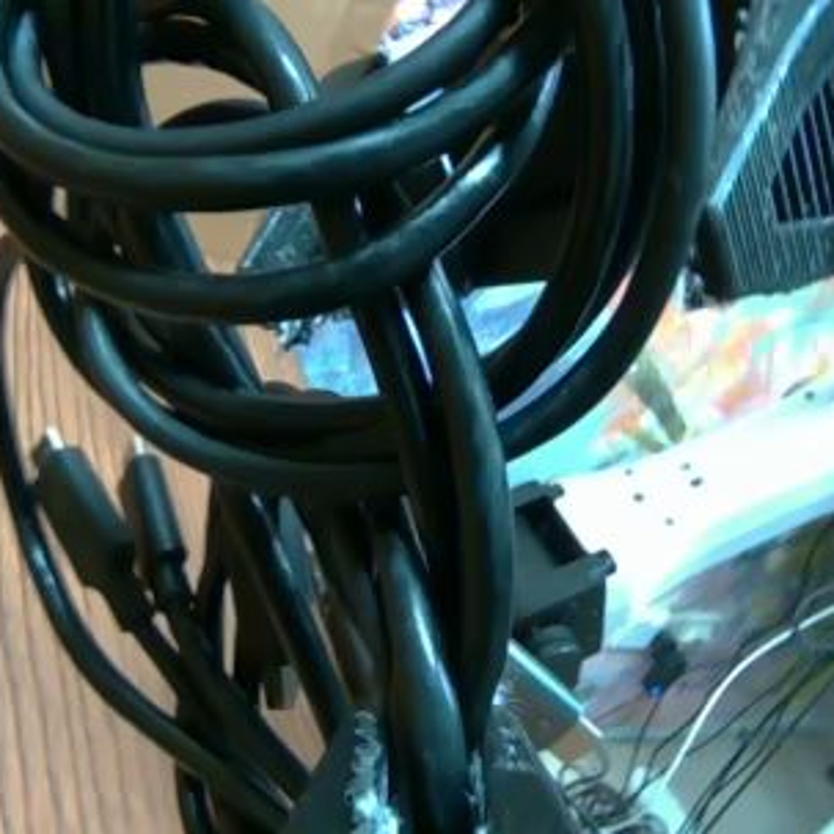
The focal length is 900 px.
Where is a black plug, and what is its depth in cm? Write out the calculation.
Location: (92, 532)
Endpoints: (60, 546), (118, 514)
Apparent span = sqrt((118 - 60)^2 + (546 - 514)^2) = 66 px
Real span: about 1.2 cm
Depth = focal length * real span / apparent span = 900 * 1.2 / 66 = 16.4 cm
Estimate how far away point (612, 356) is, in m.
0.092
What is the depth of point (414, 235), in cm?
8.2
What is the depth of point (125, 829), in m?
0.390
